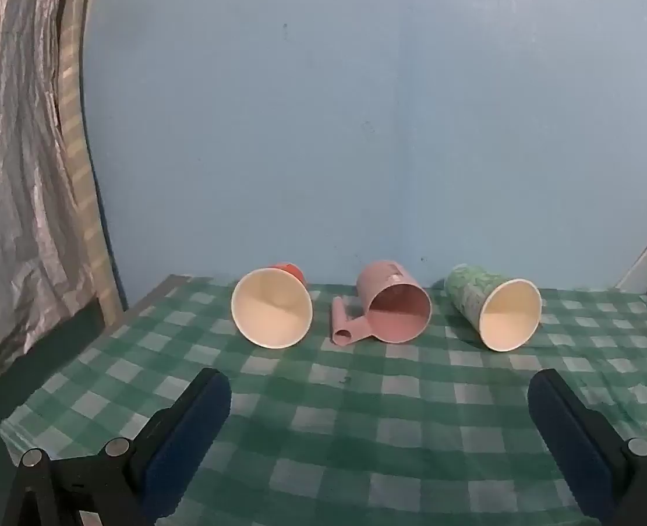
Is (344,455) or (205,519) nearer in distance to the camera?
(205,519)

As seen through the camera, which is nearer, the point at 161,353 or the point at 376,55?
the point at 161,353

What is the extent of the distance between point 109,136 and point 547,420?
675 millimetres

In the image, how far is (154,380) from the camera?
1.032 ft

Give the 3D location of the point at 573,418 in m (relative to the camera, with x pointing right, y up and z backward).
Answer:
(0.064, -0.042, -0.071)

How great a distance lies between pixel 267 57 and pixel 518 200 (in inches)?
16.76

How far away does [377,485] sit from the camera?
0.212m

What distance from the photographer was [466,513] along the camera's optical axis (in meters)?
0.180

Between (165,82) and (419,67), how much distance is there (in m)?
0.387

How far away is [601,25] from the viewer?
341 millimetres

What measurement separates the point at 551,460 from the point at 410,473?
0.115 metres

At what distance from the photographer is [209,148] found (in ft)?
1.653

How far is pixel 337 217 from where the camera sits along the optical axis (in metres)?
0.514

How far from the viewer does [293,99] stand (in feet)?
1.529

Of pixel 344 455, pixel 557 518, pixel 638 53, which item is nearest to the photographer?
pixel 557 518

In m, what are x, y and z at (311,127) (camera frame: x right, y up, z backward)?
(-0.020, 0.188, -0.477)

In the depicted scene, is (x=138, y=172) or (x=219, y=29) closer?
(x=219, y=29)

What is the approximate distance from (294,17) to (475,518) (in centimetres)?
59.1

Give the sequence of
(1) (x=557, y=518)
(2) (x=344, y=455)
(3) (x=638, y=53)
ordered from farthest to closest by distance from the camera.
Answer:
(3) (x=638, y=53), (2) (x=344, y=455), (1) (x=557, y=518)

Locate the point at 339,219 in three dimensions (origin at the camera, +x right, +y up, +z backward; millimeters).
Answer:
(22, 62, -515)

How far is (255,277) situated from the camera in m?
0.370

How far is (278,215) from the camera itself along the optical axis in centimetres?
52.5

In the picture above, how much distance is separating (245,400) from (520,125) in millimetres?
493
